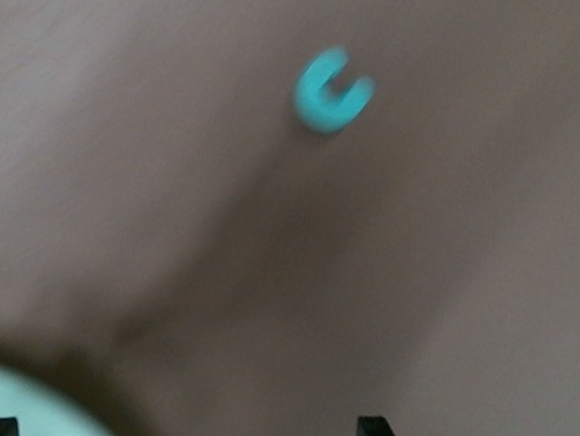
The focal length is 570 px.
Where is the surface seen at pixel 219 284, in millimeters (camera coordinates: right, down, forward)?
(-27, 24, 210)

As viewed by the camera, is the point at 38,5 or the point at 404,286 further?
the point at 404,286

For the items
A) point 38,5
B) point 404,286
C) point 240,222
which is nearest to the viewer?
point 38,5

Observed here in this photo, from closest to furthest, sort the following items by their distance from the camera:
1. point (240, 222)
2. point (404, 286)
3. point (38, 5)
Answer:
1. point (38, 5)
2. point (240, 222)
3. point (404, 286)

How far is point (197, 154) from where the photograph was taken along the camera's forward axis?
19.9cm

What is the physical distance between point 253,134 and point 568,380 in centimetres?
17.1

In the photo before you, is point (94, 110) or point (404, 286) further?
point (404, 286)

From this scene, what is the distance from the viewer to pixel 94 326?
0.20 metres

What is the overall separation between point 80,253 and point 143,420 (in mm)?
70

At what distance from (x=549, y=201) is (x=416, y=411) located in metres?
0.10

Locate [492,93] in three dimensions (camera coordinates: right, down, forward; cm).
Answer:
(7.5, -4.7, 22.0)

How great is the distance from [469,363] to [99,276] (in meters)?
0.15

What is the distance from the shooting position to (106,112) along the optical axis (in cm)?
18.9

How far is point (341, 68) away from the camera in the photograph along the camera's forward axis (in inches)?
7.98

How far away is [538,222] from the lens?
23.5cm

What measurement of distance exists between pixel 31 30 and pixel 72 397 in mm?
132

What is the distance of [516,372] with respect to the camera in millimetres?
247

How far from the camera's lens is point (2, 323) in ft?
0.63

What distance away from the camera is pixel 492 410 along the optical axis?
0.25 metres

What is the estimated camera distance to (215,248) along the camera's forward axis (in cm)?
20.7

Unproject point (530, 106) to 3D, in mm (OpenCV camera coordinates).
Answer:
(90, -42, 225)

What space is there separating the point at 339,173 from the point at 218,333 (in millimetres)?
75
